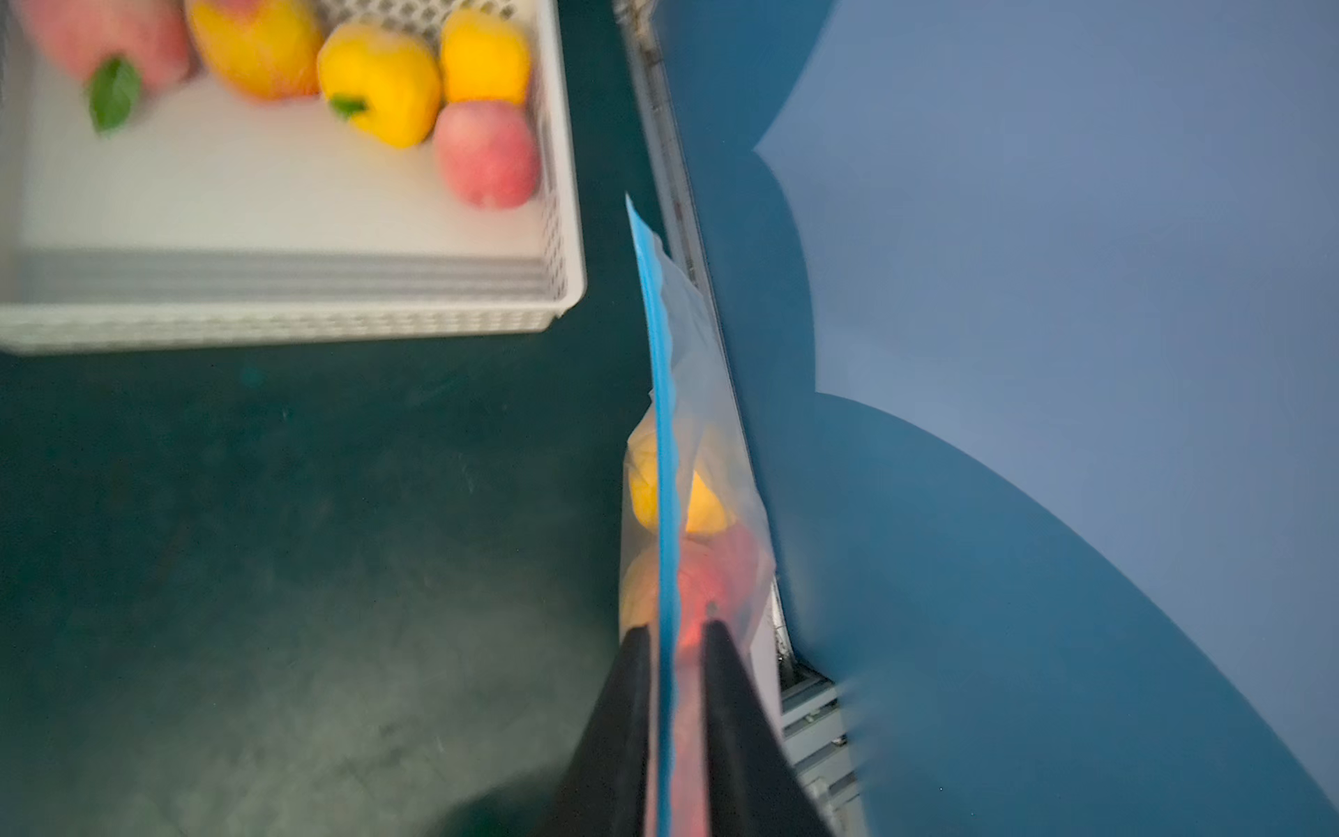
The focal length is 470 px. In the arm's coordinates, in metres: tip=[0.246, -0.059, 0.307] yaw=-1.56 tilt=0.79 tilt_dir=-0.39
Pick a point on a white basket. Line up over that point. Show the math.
White basket: at (239, 222)
Spot straight below the gripper: (532, 556)
Gap right in the image ≈ -0.221 m
Gap up in the image ≈ 0.215 m
Image right, in the arm's axes = (cos(yaw), sin(yaw)) = (cos(-1.56), sin(-1.56)) = (0.011, -1.000)
Image up, in the arm's axes = (-sin(yaw), cos(yaw)) = (1.000, 0.011)
Move = gap right · image right + gap up · image up = -0.221 · (0.011, -1.000) + 0.215 · (1.000, 0.011) = (0.213, 0.223) m
New position = tip + move = (0.246, -0.059) + (0.213, 0.223) = (0.459, 0.164) m
Length of the move = √(0.213² + 0.223²) = 0.308 m
Lined up before the move (within 0.02 m)? 0.308 ≥ 0.02, so no
